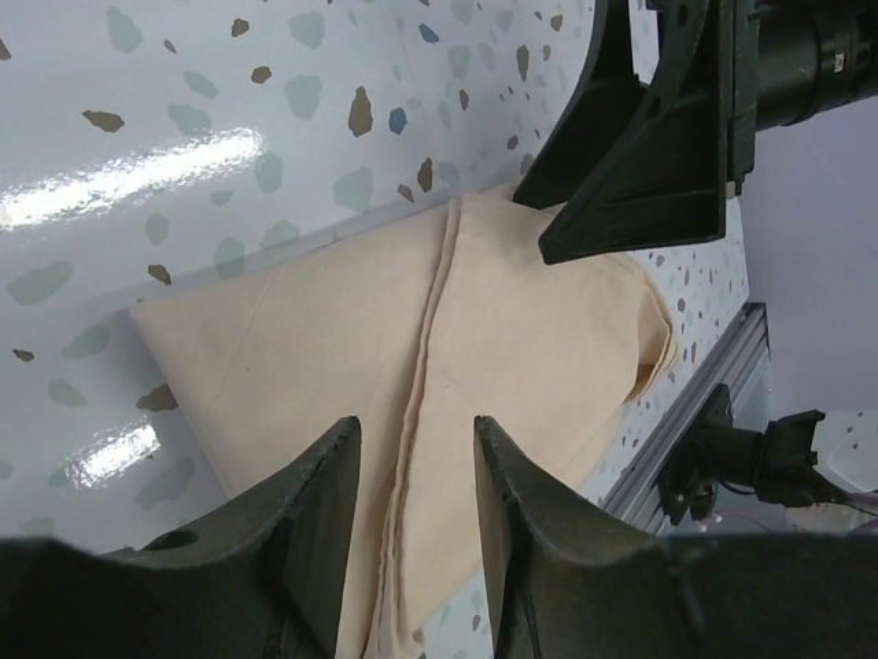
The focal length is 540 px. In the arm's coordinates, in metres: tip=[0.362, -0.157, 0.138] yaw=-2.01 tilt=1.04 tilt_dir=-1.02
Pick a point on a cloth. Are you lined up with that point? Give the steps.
Cloth: at (431, 321)
Spot straight below the gripper: (282, 390)
Error right in the image ≈ 0.068 m
Error up in the image ≈ 0.027 m
Image right, in the arm's axes = (cos(yaw), sin(yaw)) = (cos(-2.01), sin(-2.01)) = (-0.425, -0.905)
Image up, in the arm's axes = (-sin(yaw), cos(yaw)) = (0.905, -0.425)
Move = error right * image right + error up * image up = 0.068 * (-0.425, -0.905) + 0.027 * (0.905, -0.425) = (-0.004, -0.073) m
New position = tip + move = (0.362, -0.157) + (-0.004, -0.073) = (0.358, -0.230) m
Distance to move = sqrt((-0.004)^2 + (-0.073)^2) = 0.073 m
Lined up (within 0.02 m)? 0.073 >= 0.02, so no
